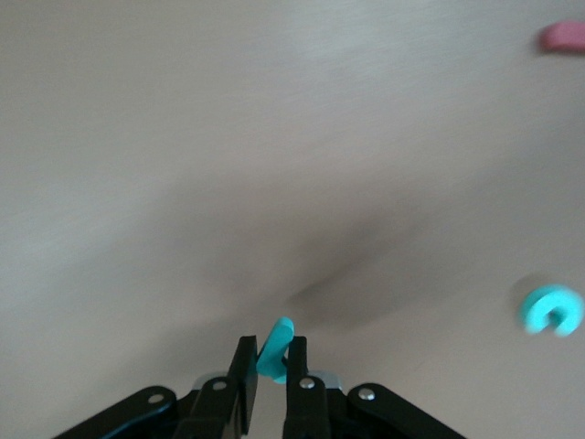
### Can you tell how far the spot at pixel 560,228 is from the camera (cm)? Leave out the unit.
16.6

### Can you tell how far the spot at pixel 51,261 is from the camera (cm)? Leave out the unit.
17.8

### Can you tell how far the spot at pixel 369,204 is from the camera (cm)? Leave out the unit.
16.7

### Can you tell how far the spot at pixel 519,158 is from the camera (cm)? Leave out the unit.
16.0

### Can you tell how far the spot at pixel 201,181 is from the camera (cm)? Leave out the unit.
16.6

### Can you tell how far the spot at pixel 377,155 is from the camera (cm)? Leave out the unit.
16.1

